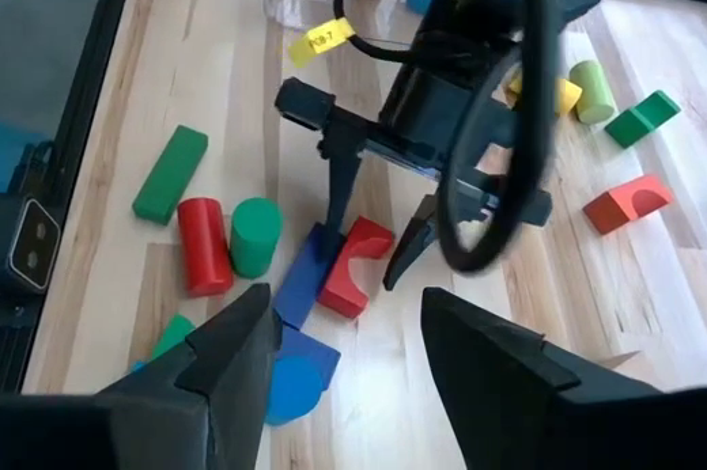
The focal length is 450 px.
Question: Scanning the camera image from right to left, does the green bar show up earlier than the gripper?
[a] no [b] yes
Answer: [a]

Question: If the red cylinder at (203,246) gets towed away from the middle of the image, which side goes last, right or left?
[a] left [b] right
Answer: [b]

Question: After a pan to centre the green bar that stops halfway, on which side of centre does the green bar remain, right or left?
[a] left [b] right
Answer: [a]

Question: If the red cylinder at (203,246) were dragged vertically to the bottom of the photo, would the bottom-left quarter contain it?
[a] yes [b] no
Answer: [a]

